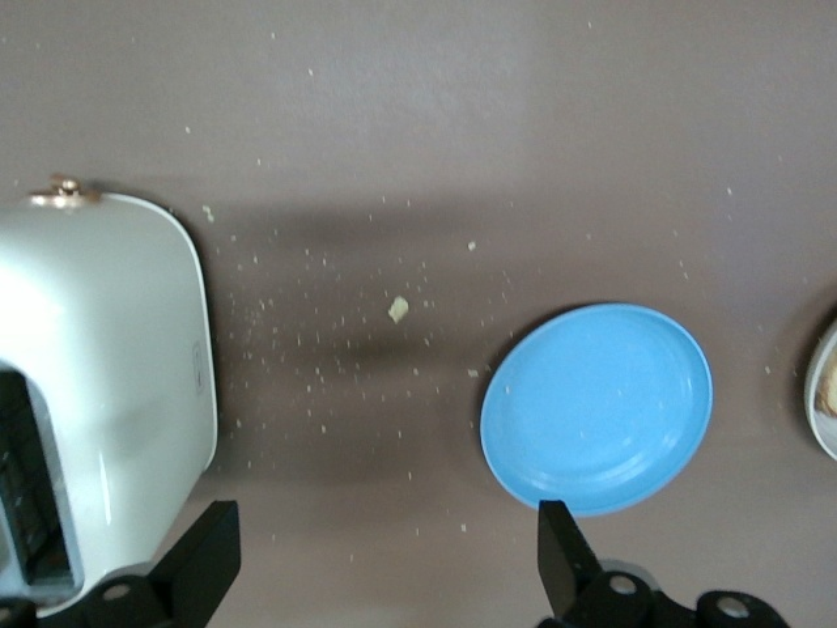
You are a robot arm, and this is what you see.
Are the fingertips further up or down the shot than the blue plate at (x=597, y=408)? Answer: down
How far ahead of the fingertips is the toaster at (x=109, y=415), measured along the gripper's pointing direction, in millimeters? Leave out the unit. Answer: 85
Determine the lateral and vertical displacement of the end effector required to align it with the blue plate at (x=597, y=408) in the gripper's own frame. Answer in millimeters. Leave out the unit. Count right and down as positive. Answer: [161, 39]
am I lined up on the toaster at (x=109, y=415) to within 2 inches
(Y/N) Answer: N
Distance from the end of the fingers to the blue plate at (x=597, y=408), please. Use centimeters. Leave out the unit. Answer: 31.9
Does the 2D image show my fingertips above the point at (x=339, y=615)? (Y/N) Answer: Y
